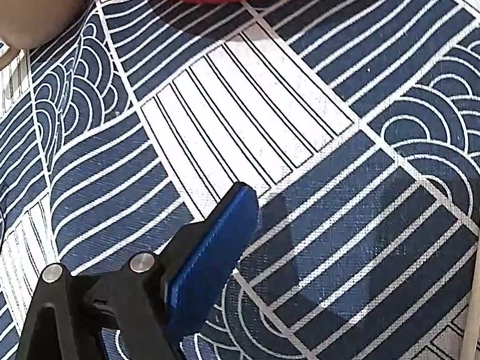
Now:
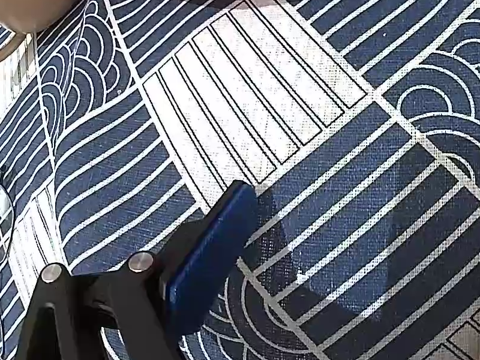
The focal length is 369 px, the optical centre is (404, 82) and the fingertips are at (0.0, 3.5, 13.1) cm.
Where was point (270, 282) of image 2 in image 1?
[265, 292]
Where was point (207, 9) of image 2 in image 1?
[203, 40]
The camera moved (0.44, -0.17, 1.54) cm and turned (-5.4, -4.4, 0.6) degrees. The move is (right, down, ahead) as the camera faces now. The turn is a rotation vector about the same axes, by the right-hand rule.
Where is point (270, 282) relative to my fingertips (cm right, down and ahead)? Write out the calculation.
Match in image 1: (265, 292)
Lens distortion: too large to triangulate
Depth: about 10.1 cm
Right of the camera: about -4.3 cm
Down from the camera: about 6.5 cm
From the fingertips = (right, down, depth) - fingertips = (-4.3, 6.5, 10.1) - (0.0, 3.5, 13.1) = (-4.3, 3.0, -3.0) cm
Between the fingers? no
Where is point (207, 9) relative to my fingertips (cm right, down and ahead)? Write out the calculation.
Match in image 1: (203, 40)
Lens distortion: noticeable, but triangulation still works here
Without the rotation = (203, 40) rotated by (5.4, 4.4, -0.6) degrees = (235, 8)
Shift in x = 235 - 207 = 28 px
Pixels from centre = 235 - 404 = -169 px
Depth = (focal length * move right - pixels from centre * move ahead) / shift = (369 * 0.44 - (-169) * 1.54) / 28 = (162.36 - (-260.26)) / 28 = 422.62 / 28 = 15.1 cm
Right of the camera: about -9.1 cm
Down from the camera: about -3.3 cm
From the fingertips = (right, down, depth) - fingertips = (-9.1, -3.3, 15.1) - (0.0, 3.5, 13.1) = (-9.1, -6.8, 2.0) cm
Between the fingers? no
